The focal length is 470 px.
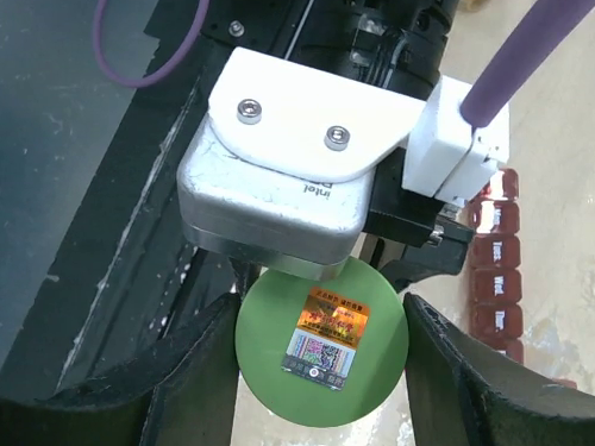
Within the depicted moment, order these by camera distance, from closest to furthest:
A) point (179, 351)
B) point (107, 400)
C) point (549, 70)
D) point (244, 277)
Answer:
point (107, 400)
point (179, 351)
point (244, 277)
point (549, 70)

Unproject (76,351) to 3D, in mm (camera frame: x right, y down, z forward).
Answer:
(-186, 109, 399)

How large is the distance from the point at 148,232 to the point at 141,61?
0.523 ft

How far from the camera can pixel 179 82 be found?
0.438 meters

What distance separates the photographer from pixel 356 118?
107mm

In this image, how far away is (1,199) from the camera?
42.6 centimetres

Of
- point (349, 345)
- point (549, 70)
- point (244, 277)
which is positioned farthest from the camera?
point (549, 70)

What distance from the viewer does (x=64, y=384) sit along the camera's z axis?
0.394 metres

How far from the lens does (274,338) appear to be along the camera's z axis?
0.132m

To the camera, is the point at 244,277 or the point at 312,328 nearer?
the point at 312,328

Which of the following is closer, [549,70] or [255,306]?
[255,306]

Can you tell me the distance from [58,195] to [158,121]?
0.356 feet

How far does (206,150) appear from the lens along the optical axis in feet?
0.335

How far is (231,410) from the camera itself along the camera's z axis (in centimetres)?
12.7

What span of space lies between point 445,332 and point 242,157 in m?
0.060

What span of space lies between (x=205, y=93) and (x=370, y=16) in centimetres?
29.1

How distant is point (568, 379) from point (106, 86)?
1.581 ft

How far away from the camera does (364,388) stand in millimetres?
131

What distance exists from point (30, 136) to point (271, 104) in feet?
1.335

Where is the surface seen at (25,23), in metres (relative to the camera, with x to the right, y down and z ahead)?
(-0.251, -0.184, 0.457)

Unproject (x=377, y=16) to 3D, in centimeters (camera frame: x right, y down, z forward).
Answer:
(2.9, -7.4, 16.9)

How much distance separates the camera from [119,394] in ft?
0.236

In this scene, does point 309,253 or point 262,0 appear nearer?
point 309,253
